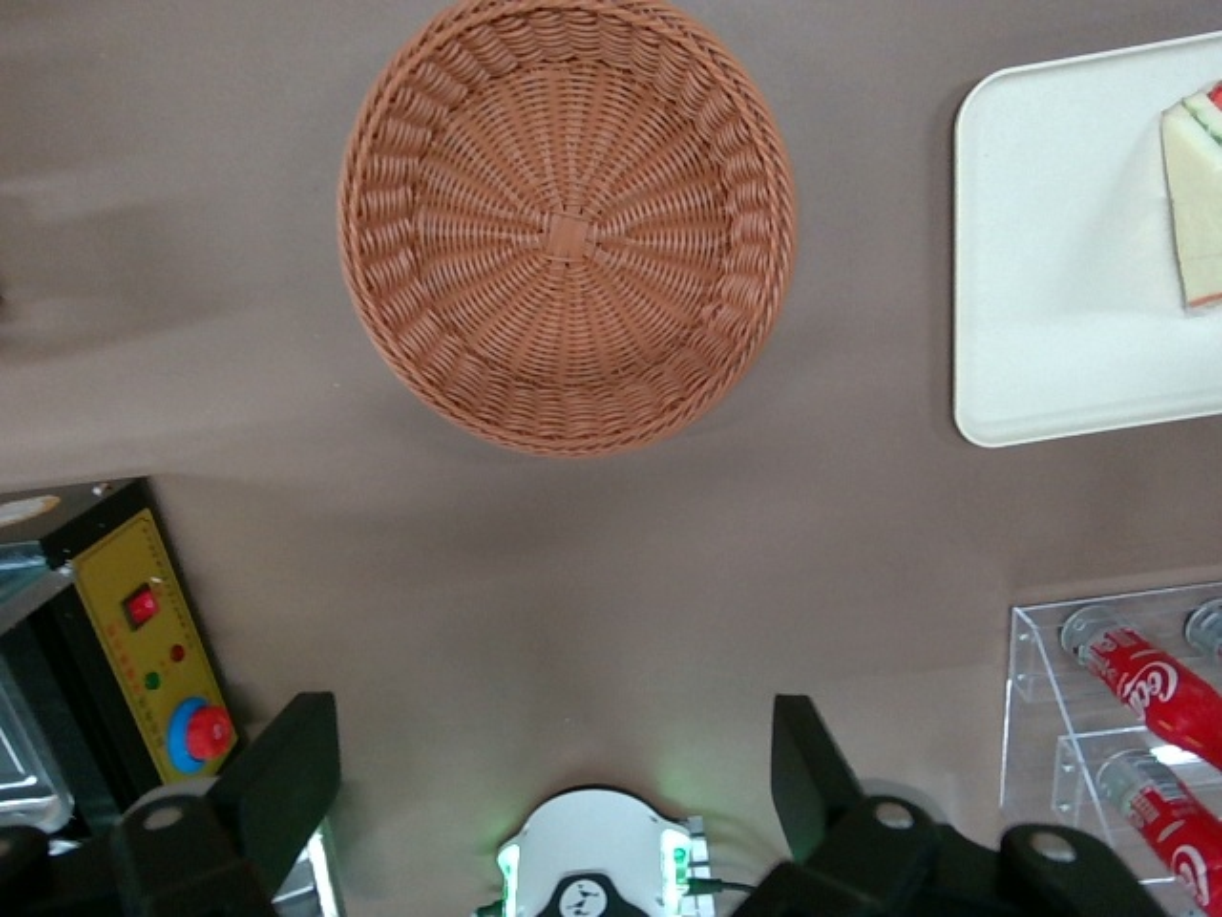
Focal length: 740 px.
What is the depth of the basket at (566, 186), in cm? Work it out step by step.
Actual size ≈ 28.7 cm
Edges: (340, 228), (793, 228)
Size in the image = 793 − 340 = 453 px
Distance = focal length × actual size / size in the image = 740 × 28.7 / 453 = 46.9 cm
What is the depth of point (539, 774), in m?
0.696
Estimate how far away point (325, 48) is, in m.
0.481
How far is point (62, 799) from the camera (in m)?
0.508
